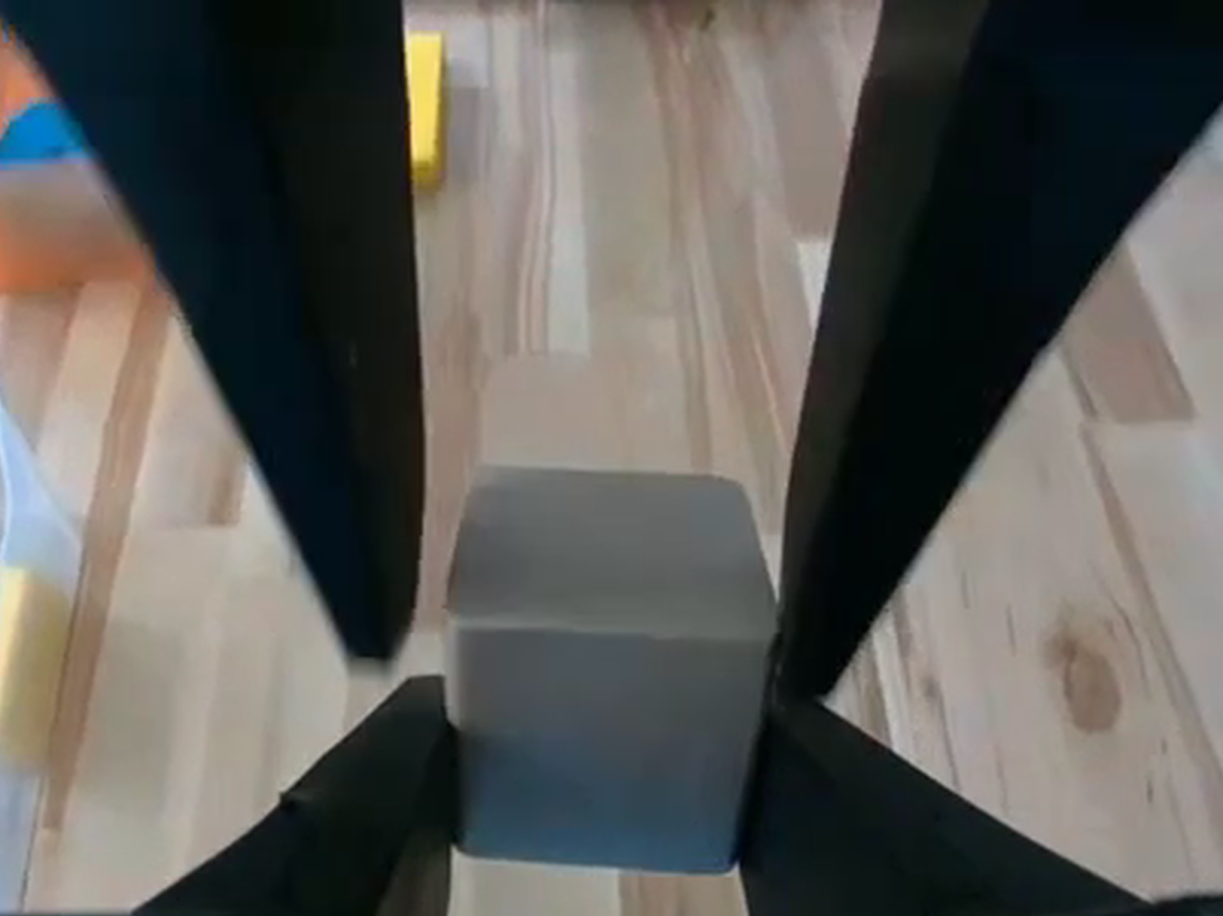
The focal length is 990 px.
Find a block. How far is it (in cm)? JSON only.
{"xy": [606, 579], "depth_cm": 8.9}
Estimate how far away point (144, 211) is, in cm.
6.3
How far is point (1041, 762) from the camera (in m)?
0.300
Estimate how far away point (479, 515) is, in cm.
9.7
